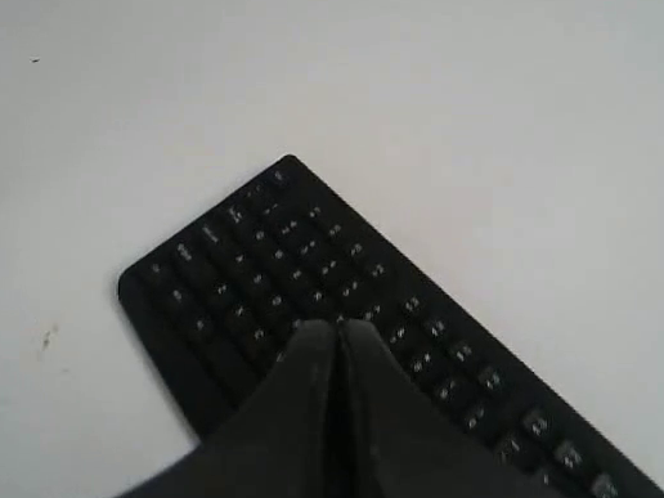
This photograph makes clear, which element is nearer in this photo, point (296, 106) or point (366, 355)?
point (366, 355)

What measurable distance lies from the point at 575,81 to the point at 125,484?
0.390 metres

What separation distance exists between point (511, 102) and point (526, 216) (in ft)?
0.329

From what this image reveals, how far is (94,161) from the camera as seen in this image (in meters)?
0.458

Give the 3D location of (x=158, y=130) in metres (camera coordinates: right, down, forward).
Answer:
(-0.129, -0.088, 0.469)

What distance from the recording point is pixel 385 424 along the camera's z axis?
79 millimetres

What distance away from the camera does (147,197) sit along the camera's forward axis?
434 millimetres

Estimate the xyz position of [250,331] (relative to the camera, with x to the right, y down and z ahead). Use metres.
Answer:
(-0.045, 0.045, 0.350)

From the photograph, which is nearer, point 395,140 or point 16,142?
point 395,140

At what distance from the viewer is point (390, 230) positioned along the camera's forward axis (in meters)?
0.398

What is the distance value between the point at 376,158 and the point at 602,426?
0.697 ft

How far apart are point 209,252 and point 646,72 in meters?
0.333

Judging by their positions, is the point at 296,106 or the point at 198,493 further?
the point at 296,106

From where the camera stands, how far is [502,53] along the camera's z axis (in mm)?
478

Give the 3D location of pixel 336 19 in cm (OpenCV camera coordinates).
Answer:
(0.4, -19.0, 51.9)

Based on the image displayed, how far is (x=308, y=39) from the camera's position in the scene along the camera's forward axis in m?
0.509

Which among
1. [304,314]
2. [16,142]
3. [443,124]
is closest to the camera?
[304,314]

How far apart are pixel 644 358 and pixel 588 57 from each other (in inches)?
9.29

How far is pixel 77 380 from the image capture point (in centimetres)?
36.5

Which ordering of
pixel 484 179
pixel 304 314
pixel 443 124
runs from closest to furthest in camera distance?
pixel 304 314, pixel 484 179, pixel 443 124

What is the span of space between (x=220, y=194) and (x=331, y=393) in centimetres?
34.6

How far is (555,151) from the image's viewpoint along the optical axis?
16.61 inches

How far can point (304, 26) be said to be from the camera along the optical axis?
1.703 feet
